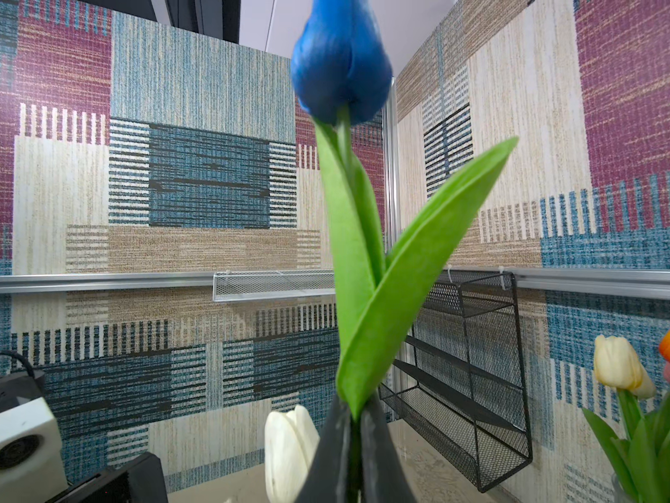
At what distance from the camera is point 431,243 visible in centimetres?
6.7

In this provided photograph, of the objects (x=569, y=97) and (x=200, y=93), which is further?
(x=200, y=93)

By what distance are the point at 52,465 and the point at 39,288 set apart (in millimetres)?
525

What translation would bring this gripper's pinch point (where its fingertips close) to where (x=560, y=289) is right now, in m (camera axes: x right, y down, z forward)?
(0.323, 0.002, 0.295)

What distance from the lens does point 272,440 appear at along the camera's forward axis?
155mm

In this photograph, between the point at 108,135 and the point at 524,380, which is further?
the point at 108,135

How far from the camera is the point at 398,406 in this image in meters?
0.633

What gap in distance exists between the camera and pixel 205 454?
2.210 ft

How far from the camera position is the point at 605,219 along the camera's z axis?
1.212ft

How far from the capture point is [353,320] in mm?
78

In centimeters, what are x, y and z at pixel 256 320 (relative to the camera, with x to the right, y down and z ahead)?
(-19.3, 15.9, 72.2)

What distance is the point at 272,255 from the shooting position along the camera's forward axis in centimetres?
74.1

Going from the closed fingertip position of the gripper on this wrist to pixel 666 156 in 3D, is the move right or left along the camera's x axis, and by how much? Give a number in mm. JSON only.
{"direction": "right", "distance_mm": 392}

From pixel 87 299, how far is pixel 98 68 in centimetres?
44.9

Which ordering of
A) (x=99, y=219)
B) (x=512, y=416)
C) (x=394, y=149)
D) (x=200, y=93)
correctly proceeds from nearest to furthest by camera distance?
(x=512, y=416)
(x=99, y=219)
(x=200, y=93)
(x=394, y=149)

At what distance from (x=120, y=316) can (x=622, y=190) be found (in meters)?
0.900

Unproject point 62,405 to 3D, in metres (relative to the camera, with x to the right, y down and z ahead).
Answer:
(-0.527, 0.279, 0.594)

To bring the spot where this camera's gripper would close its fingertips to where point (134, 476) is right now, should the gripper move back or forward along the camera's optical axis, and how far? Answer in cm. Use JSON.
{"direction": "forward", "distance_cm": 12.2}

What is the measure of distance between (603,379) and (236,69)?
34.22 inches

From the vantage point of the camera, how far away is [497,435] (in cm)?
52.5

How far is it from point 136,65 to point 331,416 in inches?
32.62

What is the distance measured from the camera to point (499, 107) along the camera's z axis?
508 mm

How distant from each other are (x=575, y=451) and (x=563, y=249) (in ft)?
0.976

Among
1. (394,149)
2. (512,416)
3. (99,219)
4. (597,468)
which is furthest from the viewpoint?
(394,149)

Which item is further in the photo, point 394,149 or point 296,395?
point 394,149

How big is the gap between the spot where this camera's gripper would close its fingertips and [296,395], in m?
0.726

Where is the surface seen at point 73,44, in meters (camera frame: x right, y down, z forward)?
(-0.528, -0.395, 0.611)
